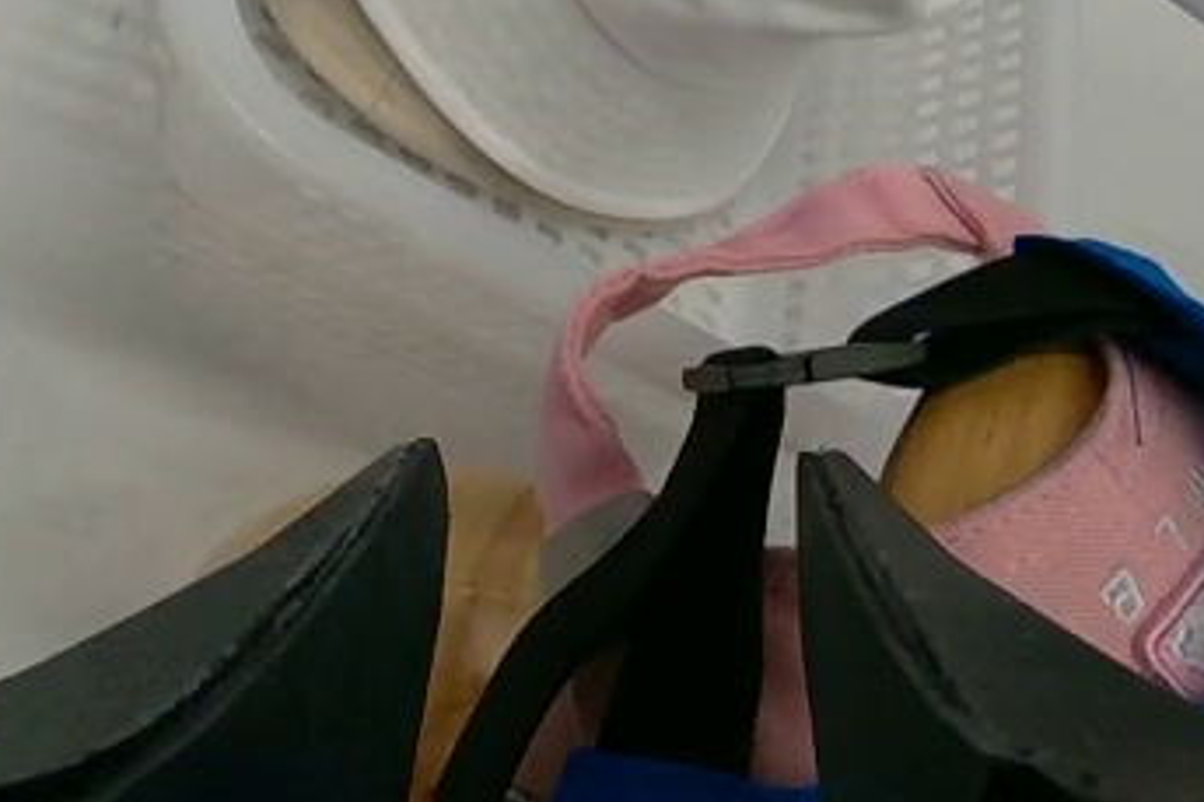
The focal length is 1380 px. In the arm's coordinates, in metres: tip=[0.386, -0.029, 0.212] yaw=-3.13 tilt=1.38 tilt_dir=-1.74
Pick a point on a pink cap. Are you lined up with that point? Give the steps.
Pink cap: pixel (1202, 509)
Where the gripper would land if lowered vertically: (37, 683)
Offset right in the image ≈ 0.061 m
Offset up in the image ≈ 0.000 m
Image right, in the arm's axes = (cos(yaw), sin(yaw)) = (cos(-3.13), sin(-3.13)) = (-1.000, -0.012)
Image up, in the arm's axes = (-sin(yaw), cos(yaw)) = (0.012, -1.000)
Move = offset right × image right + offset up × image up = 0.061 × (-1.000, -0.012) + 0.000 × (0.012, -1.000) = (-0.061, -0.001) m
New position = tip + move = (0.386, -0.029) + (-0.061, -0.001) = (0.325, -0.030) m
Length of the move = √((-0.061)² + (-0.001)²) = 0.061 m
Lined up (within 0.02 m)? 0.061 ≥ 0.02, so no
